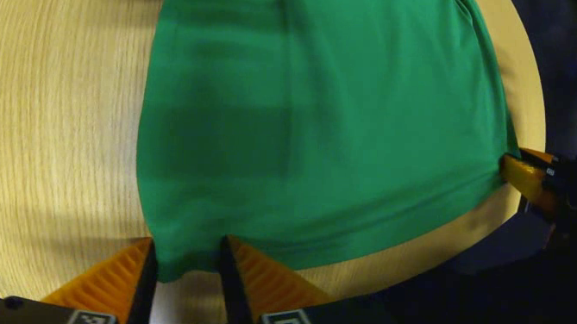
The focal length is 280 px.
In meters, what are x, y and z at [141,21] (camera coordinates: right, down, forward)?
(-0.073, -0.086, 0.114)

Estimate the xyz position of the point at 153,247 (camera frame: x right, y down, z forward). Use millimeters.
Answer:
(-66, 53, 124)

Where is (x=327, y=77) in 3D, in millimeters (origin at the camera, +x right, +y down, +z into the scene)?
(24, -53, 151)

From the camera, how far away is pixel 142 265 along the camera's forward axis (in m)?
0.103

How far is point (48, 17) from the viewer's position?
0.090m

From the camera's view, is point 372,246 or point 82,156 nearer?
point 82,156

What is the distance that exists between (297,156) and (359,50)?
86mm

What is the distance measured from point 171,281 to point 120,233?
0.043 m

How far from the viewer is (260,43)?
0.447 feet

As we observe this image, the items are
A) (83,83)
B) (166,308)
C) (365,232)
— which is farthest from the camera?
(365,232)

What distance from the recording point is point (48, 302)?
5.8cm

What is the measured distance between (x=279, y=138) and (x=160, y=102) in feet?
0.214

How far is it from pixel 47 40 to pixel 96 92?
5.1 centimetres

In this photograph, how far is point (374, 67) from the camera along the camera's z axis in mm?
165

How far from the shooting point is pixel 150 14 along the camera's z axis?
11.5 cm

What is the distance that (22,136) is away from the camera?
0.094 metres

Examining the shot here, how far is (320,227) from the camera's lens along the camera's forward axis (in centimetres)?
15.9

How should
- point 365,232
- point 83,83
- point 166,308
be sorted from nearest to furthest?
point 83,83
point 166,308
point 365,232

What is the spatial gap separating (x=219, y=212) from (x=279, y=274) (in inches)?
1.95

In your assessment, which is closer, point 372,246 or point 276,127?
point 276,127

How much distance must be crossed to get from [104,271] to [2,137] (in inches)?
4.10

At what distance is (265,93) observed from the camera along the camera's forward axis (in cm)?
14.0

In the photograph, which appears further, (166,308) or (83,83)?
(166,308)
